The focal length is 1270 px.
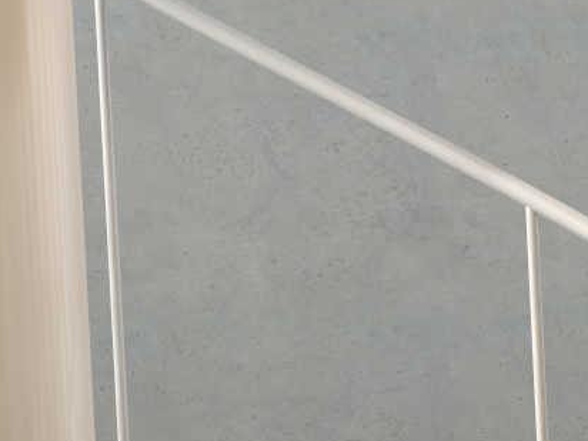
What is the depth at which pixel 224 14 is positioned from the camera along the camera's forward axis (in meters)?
6.36

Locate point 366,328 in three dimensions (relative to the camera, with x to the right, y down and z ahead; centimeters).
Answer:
(36, 55, 638)

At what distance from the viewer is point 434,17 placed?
665 centimetres

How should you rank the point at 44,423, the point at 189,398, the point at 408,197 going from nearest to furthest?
the point at 44,423 → the point at 189,398 → the point at 408,197

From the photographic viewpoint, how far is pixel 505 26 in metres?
6.76

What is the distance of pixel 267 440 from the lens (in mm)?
6195

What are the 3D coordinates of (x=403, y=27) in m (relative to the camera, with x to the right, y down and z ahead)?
(0.56, -0.98, 6.60)

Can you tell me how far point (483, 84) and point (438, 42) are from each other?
1.06ft

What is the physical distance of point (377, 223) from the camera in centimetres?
646

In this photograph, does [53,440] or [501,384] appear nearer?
[53,440]

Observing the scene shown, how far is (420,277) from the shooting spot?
6.49 meters

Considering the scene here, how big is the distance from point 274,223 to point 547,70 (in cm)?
174

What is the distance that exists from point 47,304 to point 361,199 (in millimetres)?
5546

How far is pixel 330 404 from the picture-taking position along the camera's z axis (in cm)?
630

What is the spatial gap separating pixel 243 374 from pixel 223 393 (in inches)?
5.2

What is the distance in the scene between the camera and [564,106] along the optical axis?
6806 mm

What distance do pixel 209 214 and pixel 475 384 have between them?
163cm

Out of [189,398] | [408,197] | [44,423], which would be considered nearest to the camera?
[44,423]

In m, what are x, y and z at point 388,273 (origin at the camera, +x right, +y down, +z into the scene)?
(0.48, 0.27, 6.45)

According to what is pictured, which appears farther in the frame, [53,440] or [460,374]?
[460,374]

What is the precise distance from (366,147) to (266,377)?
127 centimetres

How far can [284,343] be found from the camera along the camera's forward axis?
20.6 feet

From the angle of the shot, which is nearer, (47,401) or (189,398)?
(47,401)
